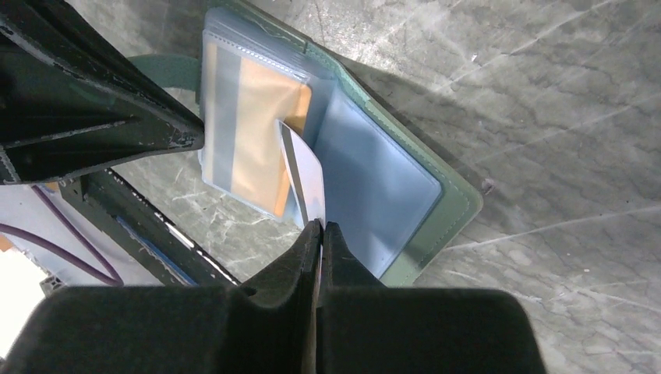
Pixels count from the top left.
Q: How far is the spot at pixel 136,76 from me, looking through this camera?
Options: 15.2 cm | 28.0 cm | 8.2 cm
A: 15.2 cm
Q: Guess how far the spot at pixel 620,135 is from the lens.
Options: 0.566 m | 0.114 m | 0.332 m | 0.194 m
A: 0.114 m
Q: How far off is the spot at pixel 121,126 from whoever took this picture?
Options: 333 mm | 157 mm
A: 157 mm
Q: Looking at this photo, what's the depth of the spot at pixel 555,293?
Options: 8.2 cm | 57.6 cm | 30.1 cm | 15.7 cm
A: 15.7 cm
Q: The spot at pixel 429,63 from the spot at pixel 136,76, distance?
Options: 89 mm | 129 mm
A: 129 mm
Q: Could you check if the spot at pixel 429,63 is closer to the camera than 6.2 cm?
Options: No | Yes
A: No
